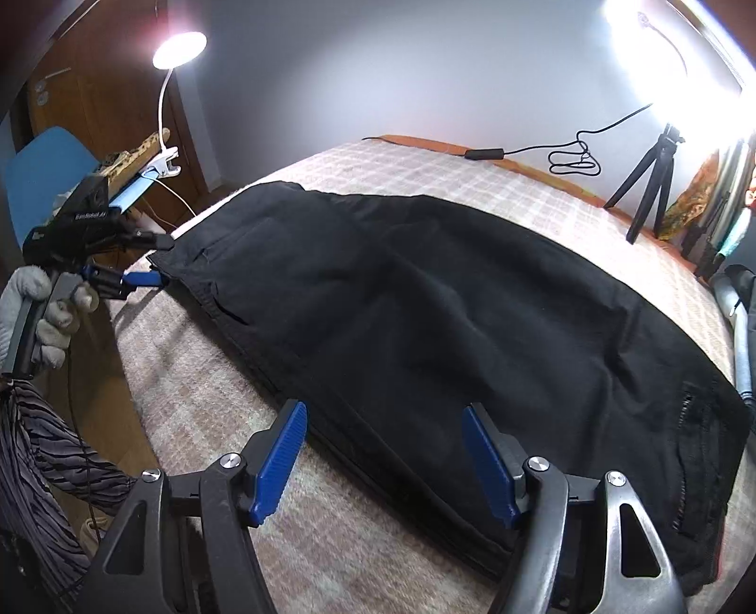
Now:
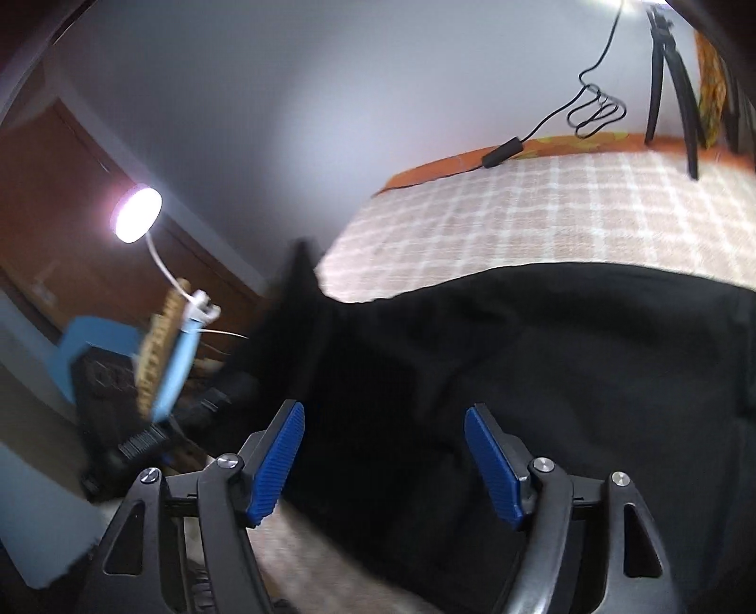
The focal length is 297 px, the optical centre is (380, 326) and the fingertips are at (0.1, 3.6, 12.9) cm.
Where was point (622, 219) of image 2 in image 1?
[549, 226]
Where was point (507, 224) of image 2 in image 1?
[459, 190]
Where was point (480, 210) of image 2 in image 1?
[443, 177]
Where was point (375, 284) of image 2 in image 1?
[334, 186]
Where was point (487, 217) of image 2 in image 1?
[446, 182]
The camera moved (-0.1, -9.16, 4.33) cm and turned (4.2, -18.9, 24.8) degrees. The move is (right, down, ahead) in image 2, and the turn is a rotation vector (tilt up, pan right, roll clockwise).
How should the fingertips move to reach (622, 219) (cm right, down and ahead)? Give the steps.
In image 1: (549, 226)
Lens distortion: too large to triangulate
Estimated depth ~ 18.6 cm
Right of the camera ~ 21.6 cm
Down from the camera ~ -9.6 cm
From the fingertips = (right, down, depth) - fingertips = (21.6, -9.6, 18.6) - (0.1, 3.6, 12.9) = (21.5, -13.2, 5.7) cm
Between the fingers? no
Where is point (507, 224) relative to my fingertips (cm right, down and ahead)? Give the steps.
In image 1: (459, 190)
Lens distortion: too large to triangulate
Estimated depth ~ 26.4 cm
Right of the camera ~ 12.6 cm
Down from the camera ~ -10.2 cm
From the fingertips = (right, down, depth) - fingertips = (12.6, -10.2, 26.4) - (0.1, 3.6, 12.9) = (12.5, -13.8, 13.5) cm
Between the fingers? no
